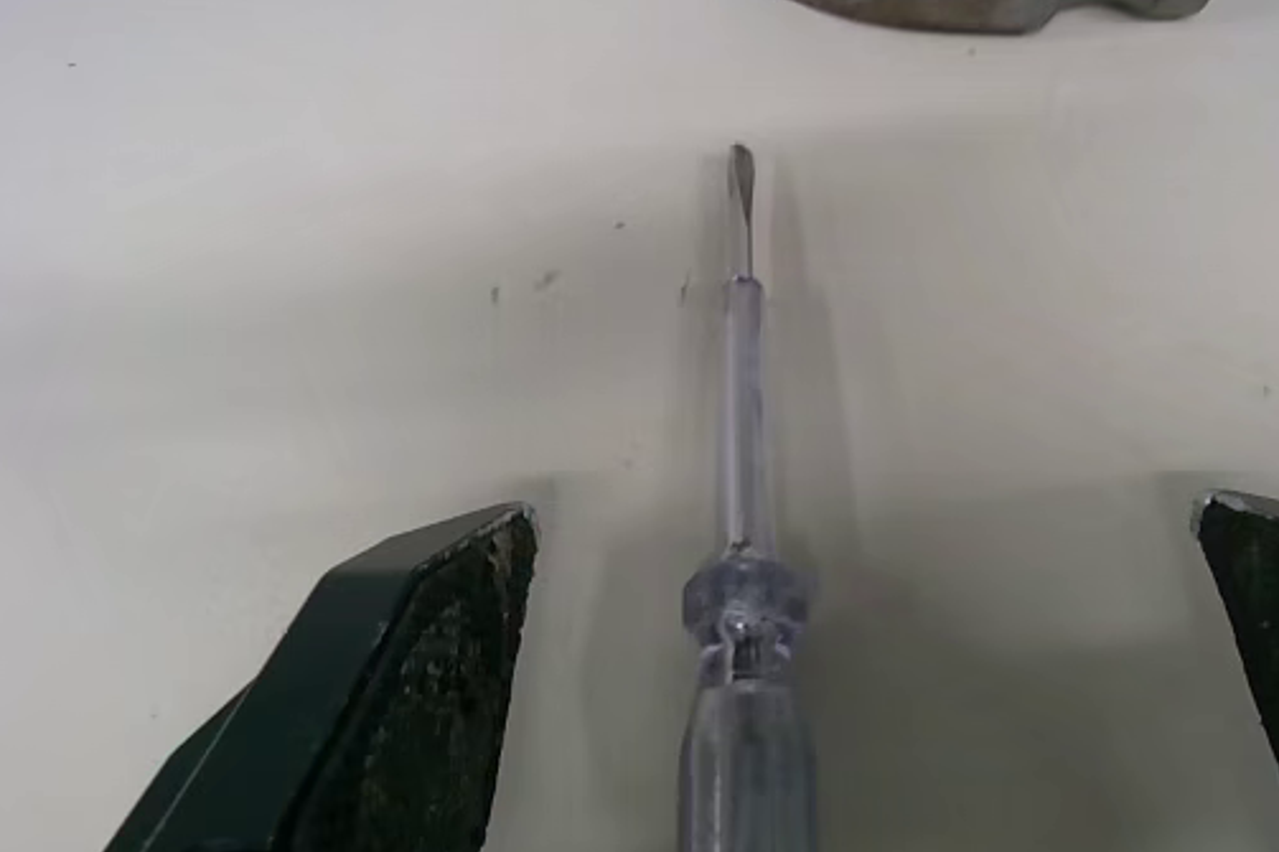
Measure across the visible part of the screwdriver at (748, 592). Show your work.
Actual size ≈ 1.2 cm
Edge pixels: (685, 592), (807, 592)
Size in pixels = 807 - 685 = 122 px
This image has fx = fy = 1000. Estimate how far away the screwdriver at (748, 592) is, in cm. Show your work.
Depth = focal length × actual size / size in pixels = 1000 × 1.2 / 122 = 9.8 cm
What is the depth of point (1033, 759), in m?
0.093
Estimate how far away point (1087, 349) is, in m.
0.115
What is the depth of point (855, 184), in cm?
12.8
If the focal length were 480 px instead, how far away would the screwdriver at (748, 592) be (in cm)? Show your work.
Depth = focal length × actual size / size in pixels = 480 × 1.2 / 122 = 4.7 cm
